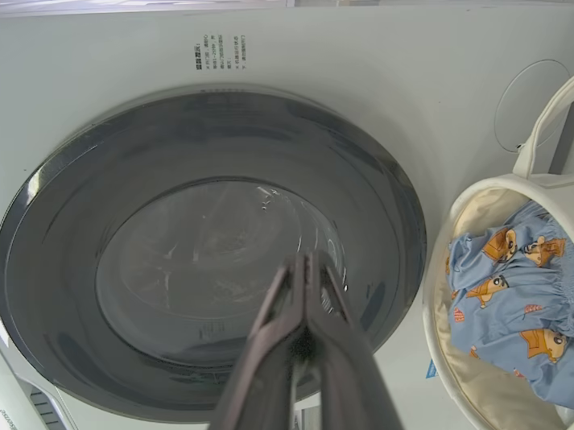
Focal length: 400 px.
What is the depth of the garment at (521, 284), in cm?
43.1
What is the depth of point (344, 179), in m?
0.42
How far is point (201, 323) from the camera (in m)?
0.56
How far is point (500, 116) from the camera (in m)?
0.47
